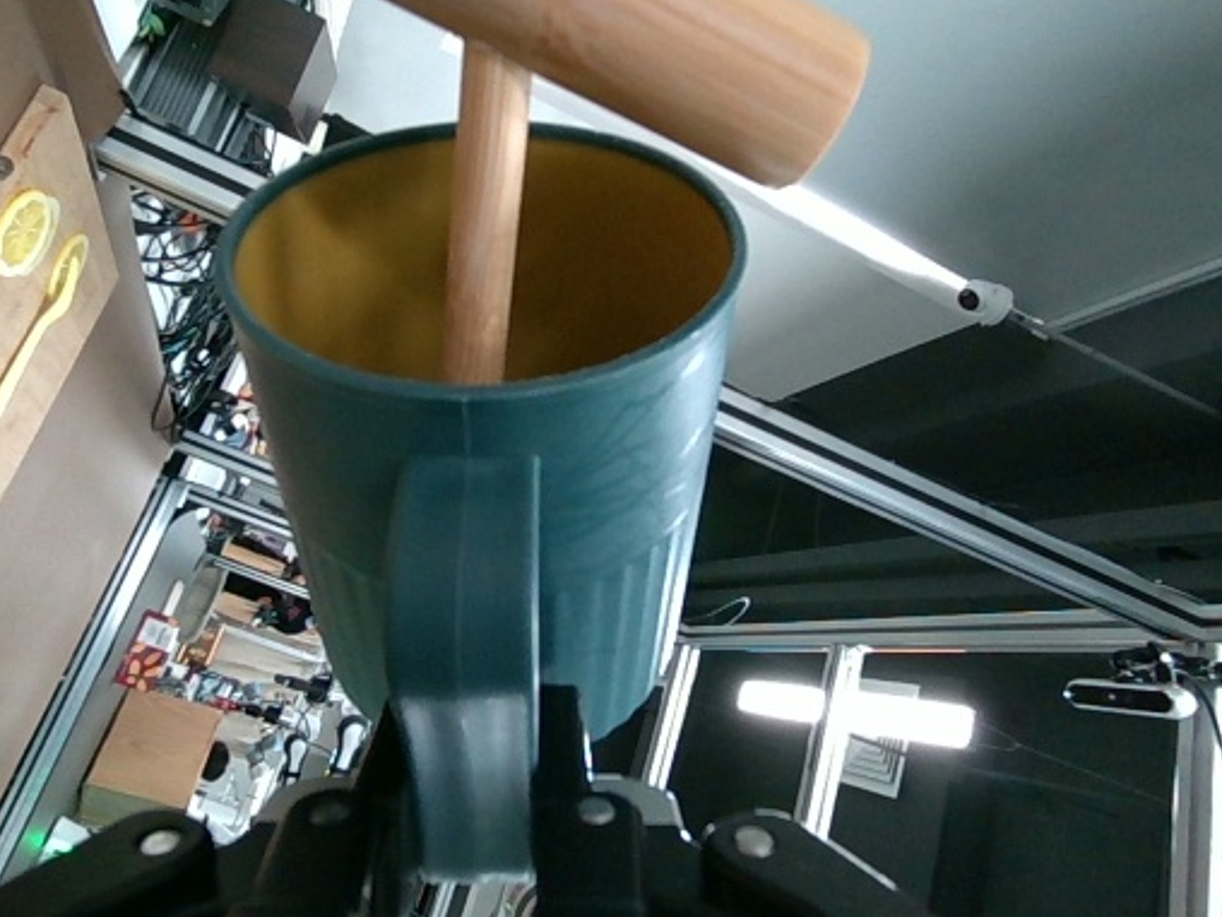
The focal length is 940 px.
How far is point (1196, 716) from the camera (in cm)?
101.8
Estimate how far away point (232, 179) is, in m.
0.745
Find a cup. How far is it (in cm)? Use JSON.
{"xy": [494, 535], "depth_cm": 11.0}
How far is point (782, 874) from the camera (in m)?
0.103
